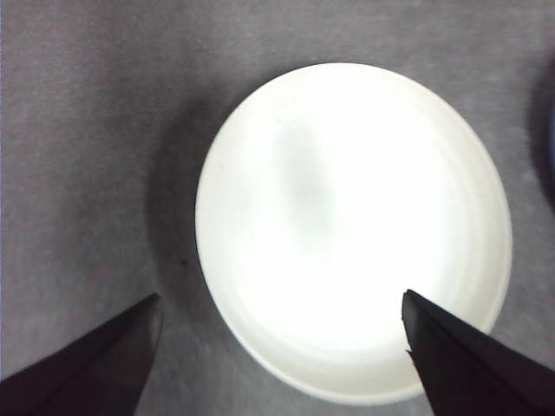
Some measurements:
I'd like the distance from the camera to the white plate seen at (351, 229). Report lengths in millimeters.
262 mm
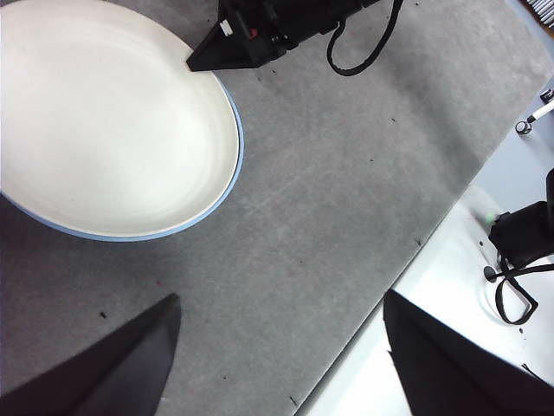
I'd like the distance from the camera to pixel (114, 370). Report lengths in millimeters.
83 mm
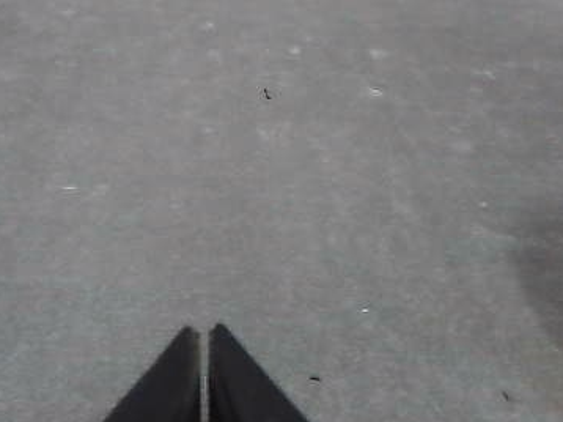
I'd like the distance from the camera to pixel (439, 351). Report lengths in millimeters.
299 mm
